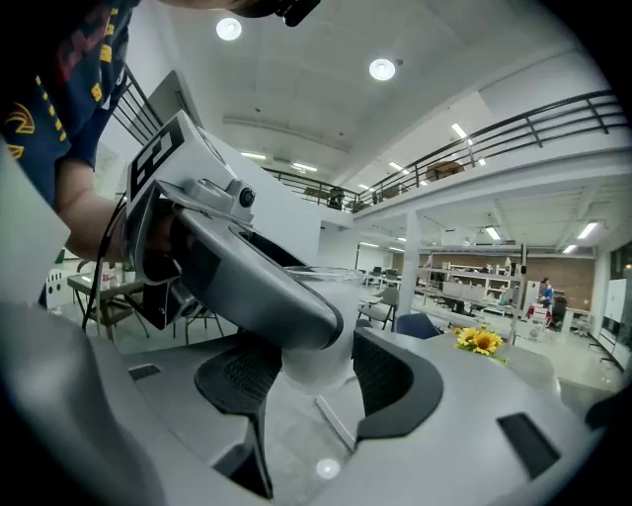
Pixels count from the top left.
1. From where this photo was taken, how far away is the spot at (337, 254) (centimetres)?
593.9cm
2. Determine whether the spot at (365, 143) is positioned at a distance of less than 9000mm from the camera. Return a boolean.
true
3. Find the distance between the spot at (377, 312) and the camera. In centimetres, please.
191.0cm
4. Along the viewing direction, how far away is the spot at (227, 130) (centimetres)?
446.6cm
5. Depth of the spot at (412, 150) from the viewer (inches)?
164.4in
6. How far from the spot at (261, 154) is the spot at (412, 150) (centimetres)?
642.0cm
